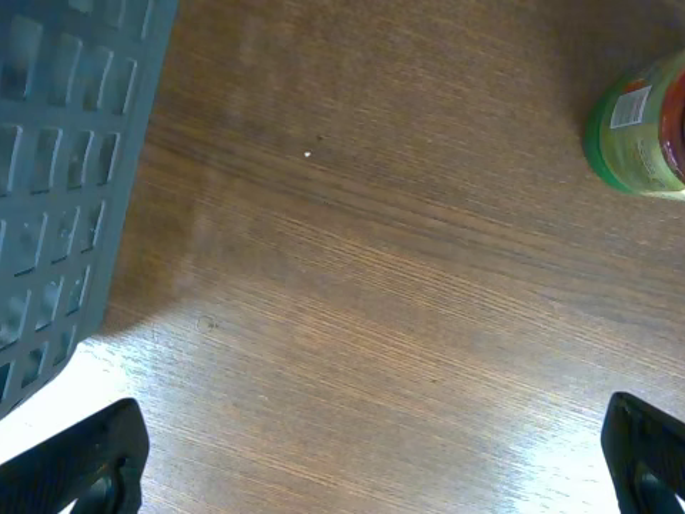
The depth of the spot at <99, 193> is 246 millimeters.
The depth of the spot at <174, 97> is 284 millimeters.
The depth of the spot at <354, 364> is 295 millimeters.
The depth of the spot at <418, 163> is 266 millimeters.
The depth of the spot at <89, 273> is 268 millimeters.
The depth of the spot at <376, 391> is 296 millimeters.
